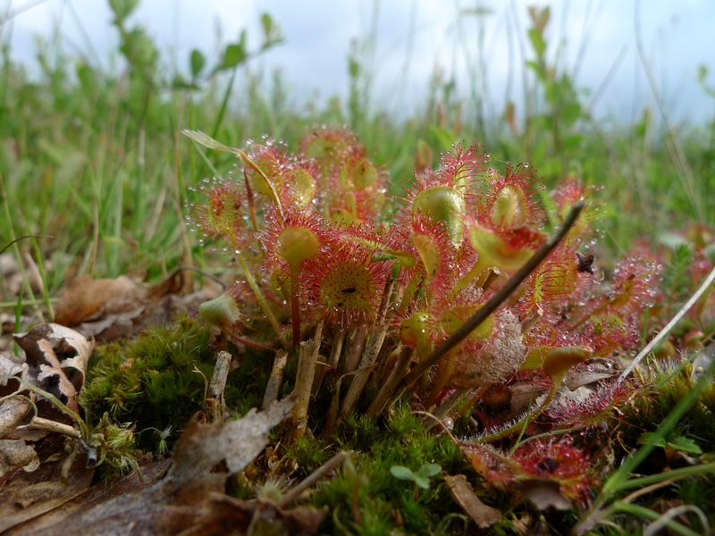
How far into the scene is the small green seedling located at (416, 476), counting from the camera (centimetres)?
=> 10.3
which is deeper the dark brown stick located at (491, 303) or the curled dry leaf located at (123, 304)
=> curled dry leaf
